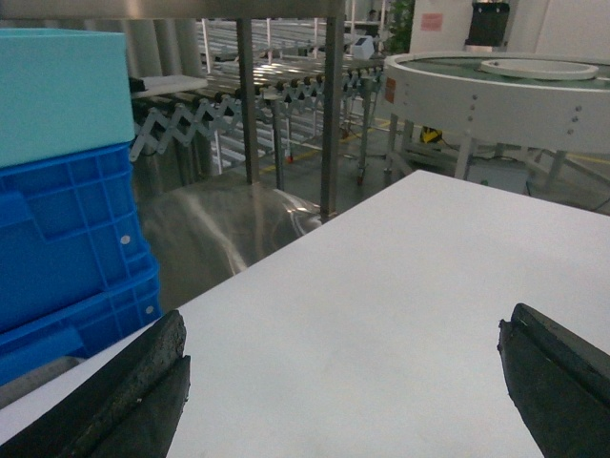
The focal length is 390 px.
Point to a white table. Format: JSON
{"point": [400, 287]}
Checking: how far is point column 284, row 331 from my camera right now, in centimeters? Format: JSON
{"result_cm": 45.9}
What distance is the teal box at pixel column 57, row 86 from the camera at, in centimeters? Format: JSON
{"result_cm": 33.6}
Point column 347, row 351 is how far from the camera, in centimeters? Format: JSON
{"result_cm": 43.2}
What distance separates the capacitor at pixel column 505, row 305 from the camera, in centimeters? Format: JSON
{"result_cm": null}
